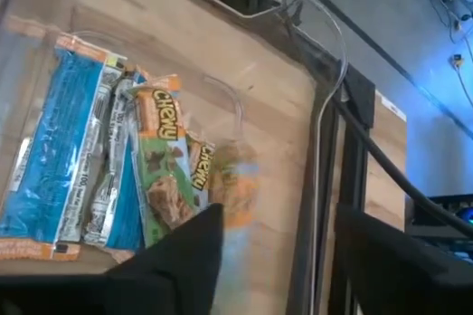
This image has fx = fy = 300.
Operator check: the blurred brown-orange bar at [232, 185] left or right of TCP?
left
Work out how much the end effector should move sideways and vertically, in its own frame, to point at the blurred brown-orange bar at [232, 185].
left by 26 millimetres; down by 40 millimetres
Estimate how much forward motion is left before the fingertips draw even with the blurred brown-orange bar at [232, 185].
about 114 millimetres
